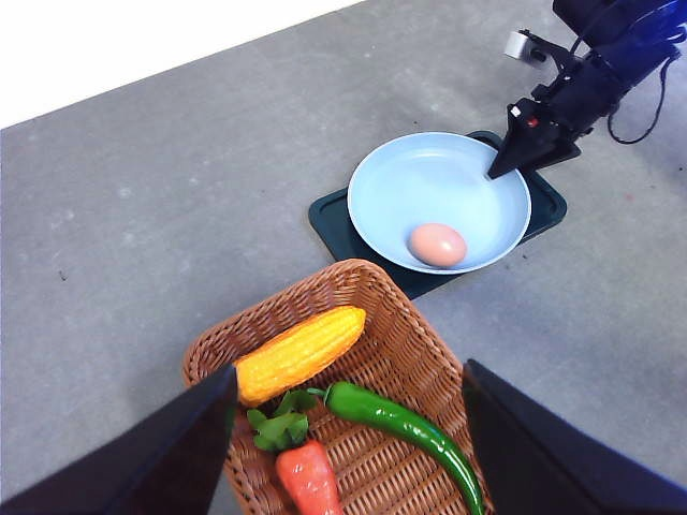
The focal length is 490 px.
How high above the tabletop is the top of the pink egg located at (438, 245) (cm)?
Roughly 4.5 centimetres

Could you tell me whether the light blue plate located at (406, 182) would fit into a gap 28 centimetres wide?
Yep

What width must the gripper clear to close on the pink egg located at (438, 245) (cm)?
Roughly 5.9 centimetres

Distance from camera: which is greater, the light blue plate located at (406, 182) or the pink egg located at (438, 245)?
The light blue plate

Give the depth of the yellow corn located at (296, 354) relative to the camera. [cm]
Roughly 41.9 centimetres

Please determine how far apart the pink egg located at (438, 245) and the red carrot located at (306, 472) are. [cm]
Roughly 25.1 centimetres

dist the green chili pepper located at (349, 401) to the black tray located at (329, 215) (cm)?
Roughly 24.1 centimetres

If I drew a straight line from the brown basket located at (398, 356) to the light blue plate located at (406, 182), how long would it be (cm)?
Roughly 23.6 centimetres

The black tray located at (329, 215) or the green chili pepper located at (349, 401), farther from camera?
The black tray

